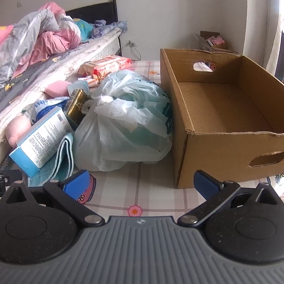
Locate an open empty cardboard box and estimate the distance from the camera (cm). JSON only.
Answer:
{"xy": [234, 122], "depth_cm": 35.8}

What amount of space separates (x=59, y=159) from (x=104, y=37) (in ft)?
4.39

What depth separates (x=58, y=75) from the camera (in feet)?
1.78

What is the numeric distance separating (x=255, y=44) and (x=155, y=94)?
170.5cm

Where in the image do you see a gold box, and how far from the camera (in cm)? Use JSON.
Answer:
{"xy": [76, 105], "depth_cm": 32.1}

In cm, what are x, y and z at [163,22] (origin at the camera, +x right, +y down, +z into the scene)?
(26.3, -144.5, 158.7)

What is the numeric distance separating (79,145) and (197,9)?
2.13 metres

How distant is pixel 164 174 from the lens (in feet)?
0.90

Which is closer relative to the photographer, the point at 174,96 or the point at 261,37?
the point at 174,96

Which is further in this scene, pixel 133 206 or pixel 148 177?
pixel 148 177

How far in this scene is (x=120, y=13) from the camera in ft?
4.98

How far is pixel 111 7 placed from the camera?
4.638ft

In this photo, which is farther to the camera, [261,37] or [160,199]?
[261,37]

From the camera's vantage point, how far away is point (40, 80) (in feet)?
1.52

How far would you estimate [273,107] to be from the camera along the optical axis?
12.26 inches

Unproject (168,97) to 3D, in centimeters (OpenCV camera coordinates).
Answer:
(5.0, -8.3, 29.2)

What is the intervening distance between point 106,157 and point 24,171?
0.17 meters

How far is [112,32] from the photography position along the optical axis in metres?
1.34

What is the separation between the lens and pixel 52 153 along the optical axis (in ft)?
0.96
